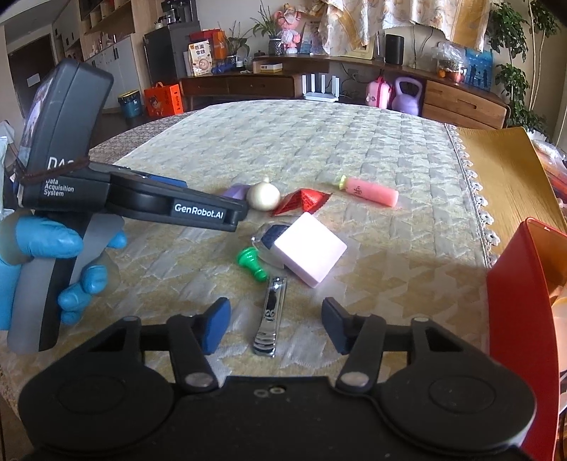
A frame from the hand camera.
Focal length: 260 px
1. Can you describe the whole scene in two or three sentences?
Several small objects lie in a loose group on a table with a patterned cloth, just beyond a pair of black gripper jaws. A gloved hand on the left holds a dark device, and part of a red container shows on the right. Behind the table is a room with wooden cabinets, curtains, plants and household items.
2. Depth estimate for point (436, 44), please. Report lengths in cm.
111 cm.
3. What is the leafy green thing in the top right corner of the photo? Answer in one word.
Plant
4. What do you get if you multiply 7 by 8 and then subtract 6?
It comes to 50.
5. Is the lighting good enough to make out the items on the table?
Yes, the table is evenly and brightly lit, so the items are easy to see.
